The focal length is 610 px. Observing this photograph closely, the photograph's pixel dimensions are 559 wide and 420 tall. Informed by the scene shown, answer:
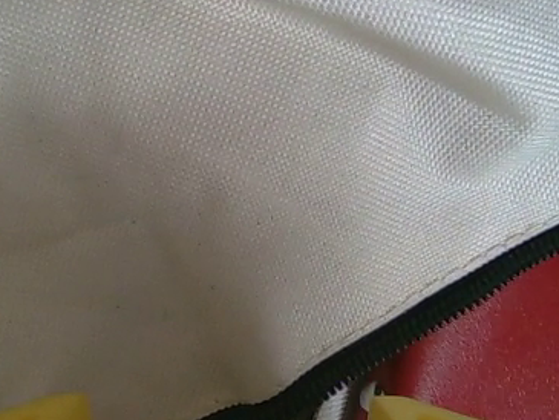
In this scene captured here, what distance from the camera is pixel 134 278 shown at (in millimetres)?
112

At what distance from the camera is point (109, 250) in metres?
0.11

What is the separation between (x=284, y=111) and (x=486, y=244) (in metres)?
0.05

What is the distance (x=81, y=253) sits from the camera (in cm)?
11.1

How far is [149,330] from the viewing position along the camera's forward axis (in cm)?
11.3

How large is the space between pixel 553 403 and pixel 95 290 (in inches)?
4.06

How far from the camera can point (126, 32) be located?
0.327 ft

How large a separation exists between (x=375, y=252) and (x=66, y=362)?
60mm

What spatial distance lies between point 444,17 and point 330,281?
0.162 feet

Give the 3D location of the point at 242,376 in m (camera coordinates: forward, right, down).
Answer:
(0.113, -0.007, 0.031)

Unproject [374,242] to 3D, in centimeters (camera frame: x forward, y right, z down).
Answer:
(11.1, 1.7, 0.6)

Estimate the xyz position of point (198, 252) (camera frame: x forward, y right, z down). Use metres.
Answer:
(0.111, -0.015, 0.008)

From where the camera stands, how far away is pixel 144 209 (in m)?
0.11

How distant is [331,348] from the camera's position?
0.11m

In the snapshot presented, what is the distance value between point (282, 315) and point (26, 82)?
2.41 inches

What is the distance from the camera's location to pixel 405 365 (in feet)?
0.40

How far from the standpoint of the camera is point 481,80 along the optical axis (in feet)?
0.36

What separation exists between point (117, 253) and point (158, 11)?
0.04 meters
